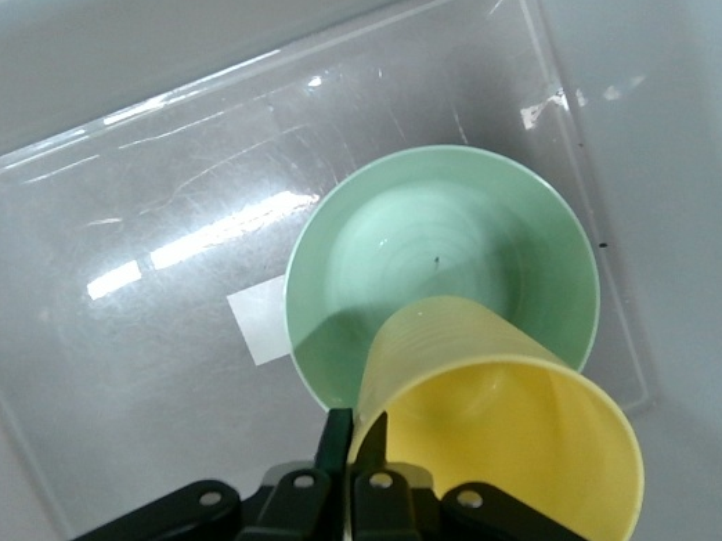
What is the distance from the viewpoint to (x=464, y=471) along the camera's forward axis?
0.624ft

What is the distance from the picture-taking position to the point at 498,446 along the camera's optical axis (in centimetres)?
19.2

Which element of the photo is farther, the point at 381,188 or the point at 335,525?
the point at 381,188

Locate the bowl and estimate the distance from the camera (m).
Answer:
(440, 253), 0.245 m

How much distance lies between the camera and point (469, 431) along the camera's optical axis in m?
0.21

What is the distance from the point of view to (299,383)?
256 mm

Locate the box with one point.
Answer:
[661,58]

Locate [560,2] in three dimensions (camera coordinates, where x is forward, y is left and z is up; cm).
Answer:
(21.7, -8.4, 11.2)

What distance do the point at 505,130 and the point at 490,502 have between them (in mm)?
173

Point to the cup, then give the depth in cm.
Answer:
[523,435], 18.6 cm

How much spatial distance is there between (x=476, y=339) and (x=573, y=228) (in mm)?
84

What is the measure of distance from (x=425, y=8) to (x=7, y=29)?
6.10 inches

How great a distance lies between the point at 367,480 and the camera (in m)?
0.12

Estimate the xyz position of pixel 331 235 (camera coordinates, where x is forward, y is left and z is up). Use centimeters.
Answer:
(23.8, 1.3, 1.5)

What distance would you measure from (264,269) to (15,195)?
114 millimetres

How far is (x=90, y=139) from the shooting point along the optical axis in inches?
9.41

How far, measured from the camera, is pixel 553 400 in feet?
0.58

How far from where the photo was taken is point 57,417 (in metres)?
0.26

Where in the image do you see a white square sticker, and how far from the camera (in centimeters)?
(257, 324), 25.2 centimeters

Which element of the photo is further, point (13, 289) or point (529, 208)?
point (13, 289)

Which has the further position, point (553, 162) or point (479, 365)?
point (553, 162)
